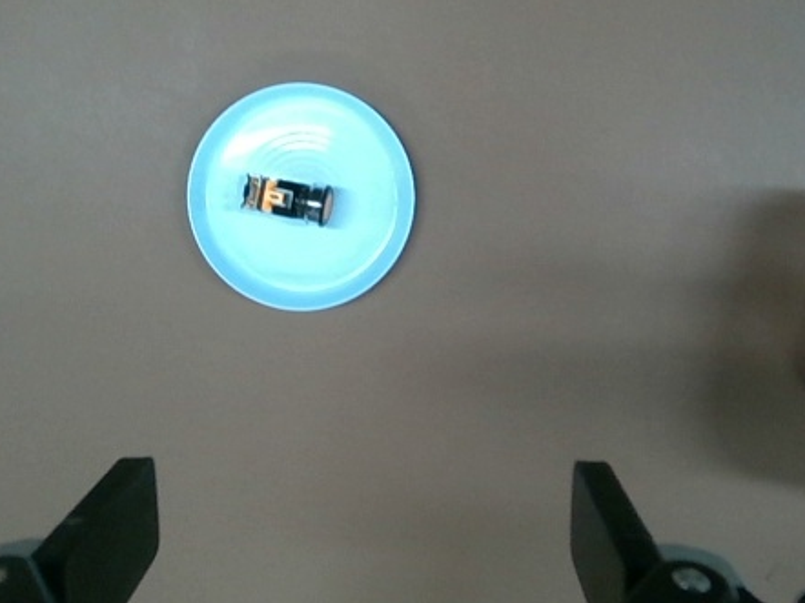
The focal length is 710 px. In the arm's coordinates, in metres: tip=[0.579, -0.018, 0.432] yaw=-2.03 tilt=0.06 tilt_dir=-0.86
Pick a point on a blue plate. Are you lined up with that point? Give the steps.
Blue plate: at (365, 245)
Where the gripper would land: (385, 290)
Error right in the image ~ -0.016 m
Error up in the image ~ 0.039 m
Image right, in the arm's axes = (cos(yaw), sin(yaw)) = (cos(-2.03), sin(-2.03)) = (-0.443, -0.896)
Image up, in the arm's axes = (-sin(yaw), cos(yaw)) = (0.896, -0.443)
Move = error right * image right + error up * image up = -0.016 * (-0.443, -0.896) + 0.039 * (0.896, -0.443) = (0.042, -0.003) m
New position = tip + move = (0.579, -0.018) + (0.042, -0.003) = (0.621, -0.021) m
Length of the move = sqrt(0.042**2 + (-0.003)**2) = 0.042 m
Lined up (within 0.02 m)? 0.042 >= 0.02, so no
